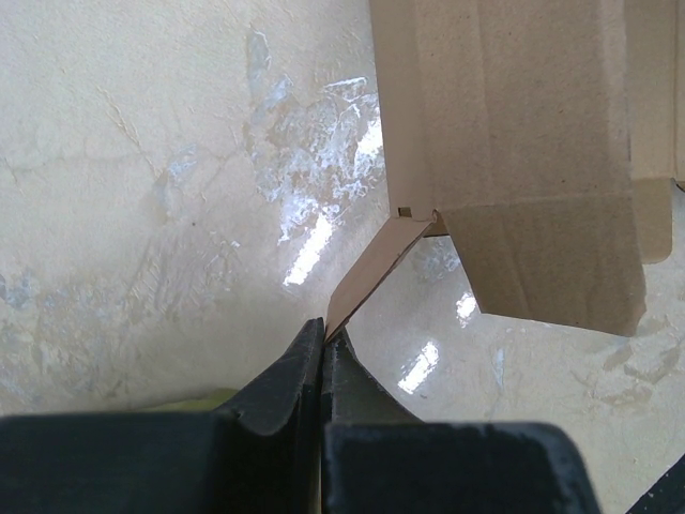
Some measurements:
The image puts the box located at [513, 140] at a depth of 10cm.
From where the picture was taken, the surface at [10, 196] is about 27cm away.
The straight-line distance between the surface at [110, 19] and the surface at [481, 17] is 23cm.
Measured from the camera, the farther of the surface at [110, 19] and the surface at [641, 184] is the surface at [110, 19].
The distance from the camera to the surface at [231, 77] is 23cm.
